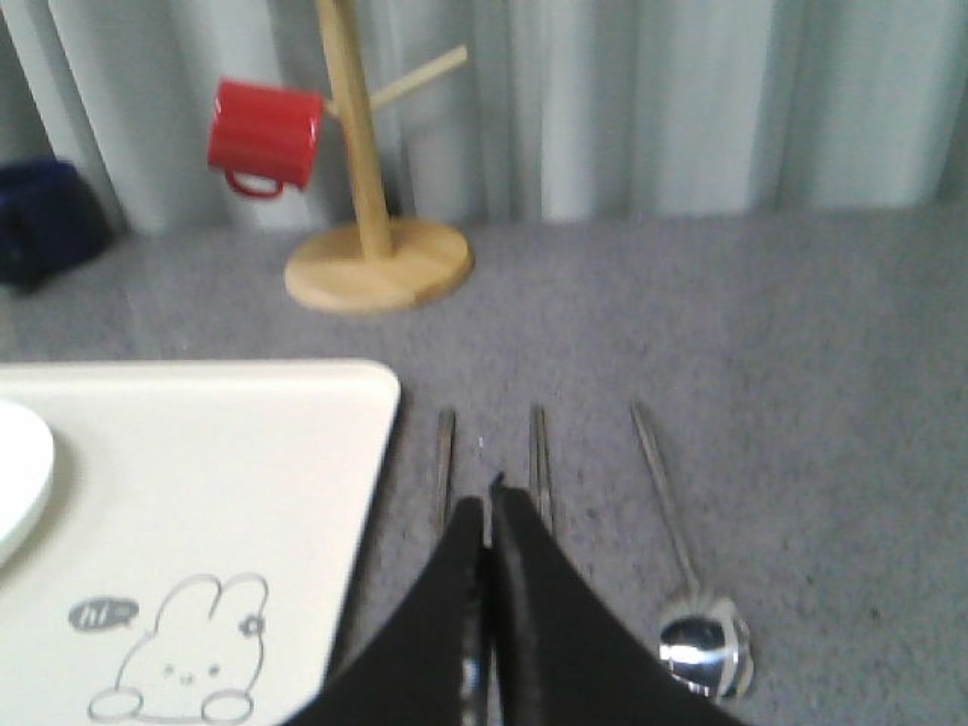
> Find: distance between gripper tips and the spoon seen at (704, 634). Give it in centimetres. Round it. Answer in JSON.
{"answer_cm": 23}
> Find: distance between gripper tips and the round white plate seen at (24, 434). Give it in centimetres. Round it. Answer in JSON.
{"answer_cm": 42}
